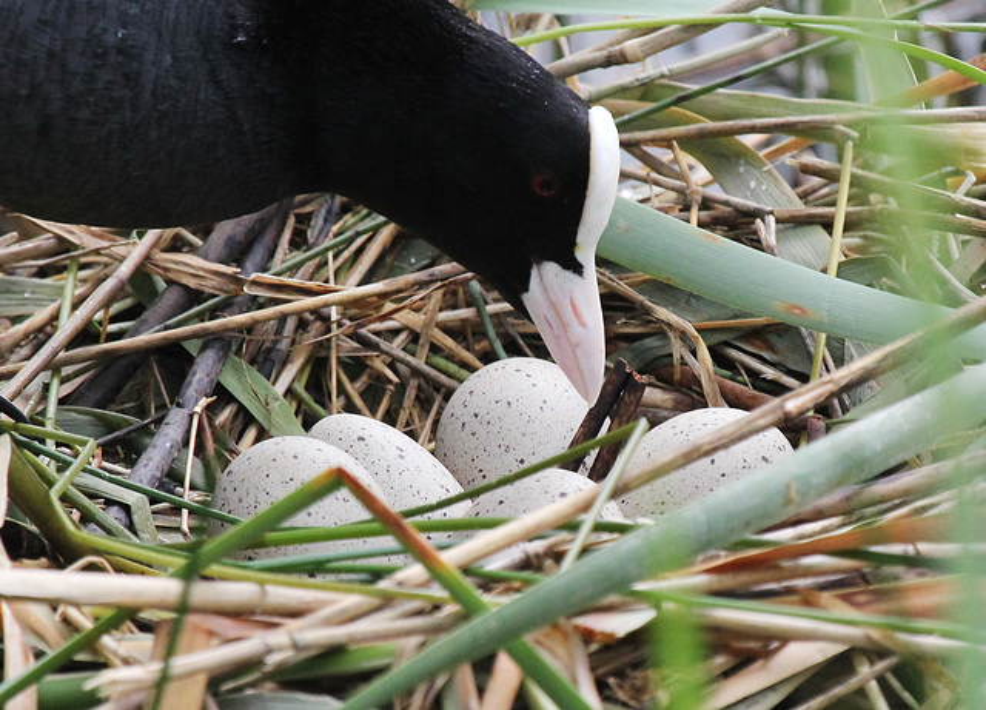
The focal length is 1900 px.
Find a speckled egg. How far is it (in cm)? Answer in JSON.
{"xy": [285, 478], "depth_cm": 41.5}
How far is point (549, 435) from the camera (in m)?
0.45
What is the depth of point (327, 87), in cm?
43.9
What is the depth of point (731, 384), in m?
0.49
